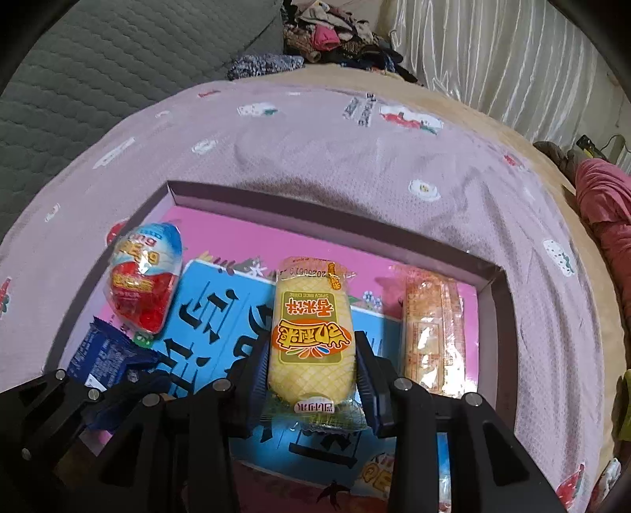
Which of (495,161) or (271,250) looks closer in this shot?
(271,250)

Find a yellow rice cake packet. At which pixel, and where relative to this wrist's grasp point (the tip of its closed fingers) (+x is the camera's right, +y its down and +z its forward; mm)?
[310,336], offset (-2, -9, -21)

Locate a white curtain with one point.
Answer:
(493,59)

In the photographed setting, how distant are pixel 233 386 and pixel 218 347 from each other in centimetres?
6.5

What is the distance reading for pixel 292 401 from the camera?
8.8cm

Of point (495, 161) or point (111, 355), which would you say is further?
point (495, 161)

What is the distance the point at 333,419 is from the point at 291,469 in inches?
1.77

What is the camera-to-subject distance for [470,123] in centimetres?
52.9

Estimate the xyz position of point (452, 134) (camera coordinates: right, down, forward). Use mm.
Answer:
(282, -287, 370)

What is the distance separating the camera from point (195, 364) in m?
0.129

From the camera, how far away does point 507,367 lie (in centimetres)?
11.3

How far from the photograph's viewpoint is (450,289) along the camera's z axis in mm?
136

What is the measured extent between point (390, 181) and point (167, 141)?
1.051ft

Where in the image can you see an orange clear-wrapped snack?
(432, 336)

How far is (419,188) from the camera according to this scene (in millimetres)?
227

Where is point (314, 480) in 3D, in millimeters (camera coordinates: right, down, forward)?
(1, 111, 96)

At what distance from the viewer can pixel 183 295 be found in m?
0.154

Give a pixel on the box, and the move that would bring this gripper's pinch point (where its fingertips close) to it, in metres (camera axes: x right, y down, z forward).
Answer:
(493, 300), offset (0.139, -0.017, 0.021)

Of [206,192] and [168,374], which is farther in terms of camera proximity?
[206,192]

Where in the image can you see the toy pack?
[144,284]

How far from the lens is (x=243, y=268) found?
16.8 centimetres

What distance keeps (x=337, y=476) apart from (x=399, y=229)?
0.163 metres
